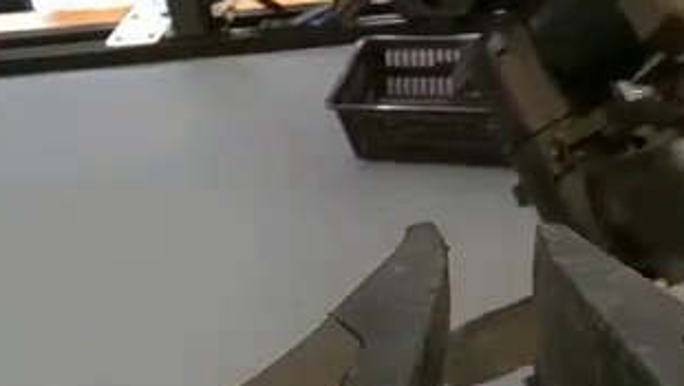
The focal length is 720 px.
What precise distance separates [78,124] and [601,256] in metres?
0.588

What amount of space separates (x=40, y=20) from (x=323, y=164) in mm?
448

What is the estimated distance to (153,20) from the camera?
73.3 centimetres

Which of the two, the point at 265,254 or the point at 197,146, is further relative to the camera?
the point at 197,146

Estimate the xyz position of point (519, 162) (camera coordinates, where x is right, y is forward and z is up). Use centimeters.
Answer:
(7.6, 29.8, 1.3)

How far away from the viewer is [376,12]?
27.25 inches

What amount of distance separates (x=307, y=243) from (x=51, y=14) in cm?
52.6

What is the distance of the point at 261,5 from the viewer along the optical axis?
28.93 inches

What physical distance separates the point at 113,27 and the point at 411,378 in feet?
2.462

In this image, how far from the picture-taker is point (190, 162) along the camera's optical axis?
546 millimetres

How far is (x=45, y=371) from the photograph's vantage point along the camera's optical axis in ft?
1.308

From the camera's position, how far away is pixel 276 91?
62.2cm

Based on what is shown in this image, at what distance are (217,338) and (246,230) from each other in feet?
0.294

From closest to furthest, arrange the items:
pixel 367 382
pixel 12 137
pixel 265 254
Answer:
pixel 367 382
pixel 265 254
pixel 12 137

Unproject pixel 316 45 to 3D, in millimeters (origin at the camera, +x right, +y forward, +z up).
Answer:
(-23, 682, 142)

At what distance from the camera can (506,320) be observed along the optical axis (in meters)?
0.247

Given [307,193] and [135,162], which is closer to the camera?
[307,193]

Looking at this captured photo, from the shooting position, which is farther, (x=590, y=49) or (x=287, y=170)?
(x=287, y=170)

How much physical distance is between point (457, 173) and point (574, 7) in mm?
250

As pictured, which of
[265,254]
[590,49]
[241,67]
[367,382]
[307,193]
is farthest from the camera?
[241,67]

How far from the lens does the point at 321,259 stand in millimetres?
440

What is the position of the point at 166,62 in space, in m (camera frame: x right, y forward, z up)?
(-0.167, 0.695, 0.126)

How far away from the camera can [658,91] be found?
265 millimetres
